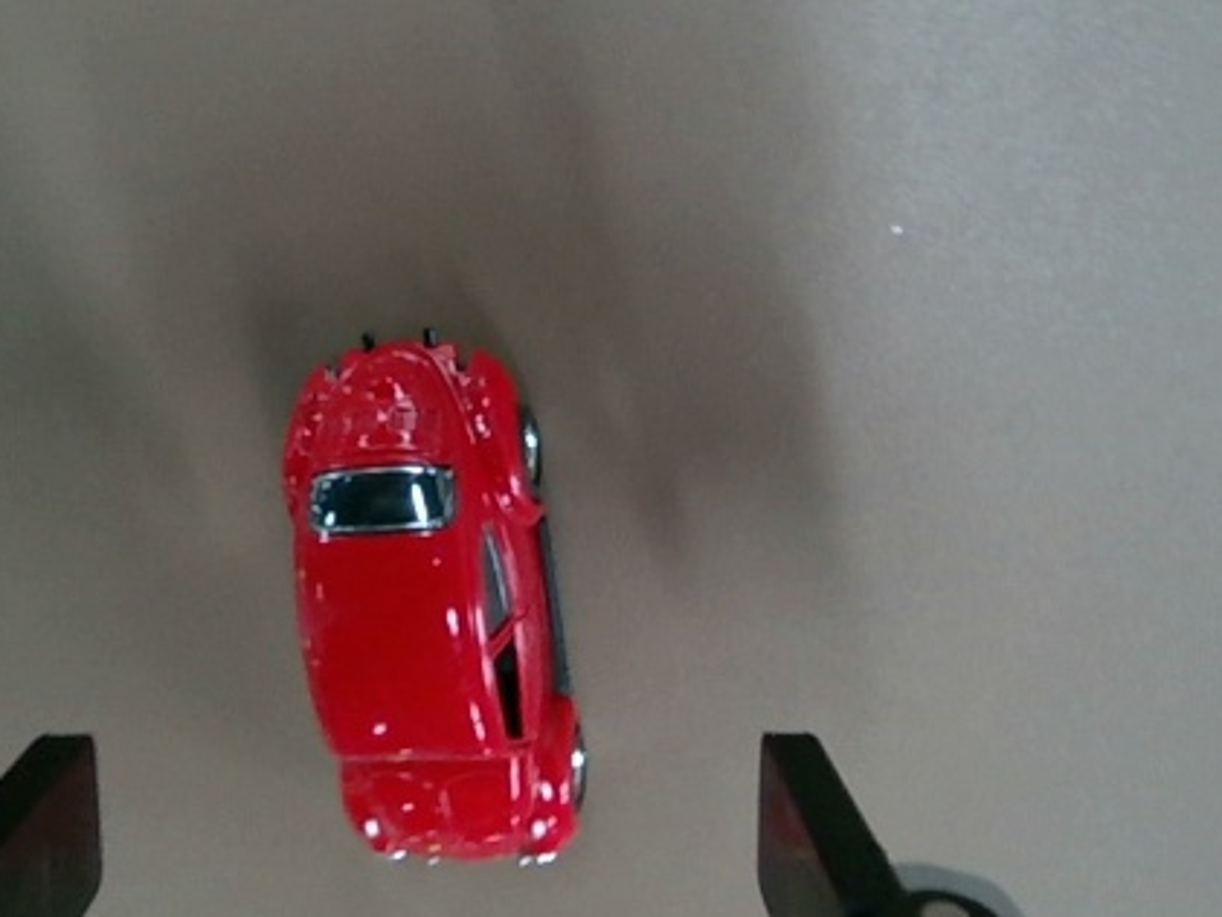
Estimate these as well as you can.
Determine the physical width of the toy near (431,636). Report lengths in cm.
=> approximately 4.2 cm
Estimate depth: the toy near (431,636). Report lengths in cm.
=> approximately 17.1 cm
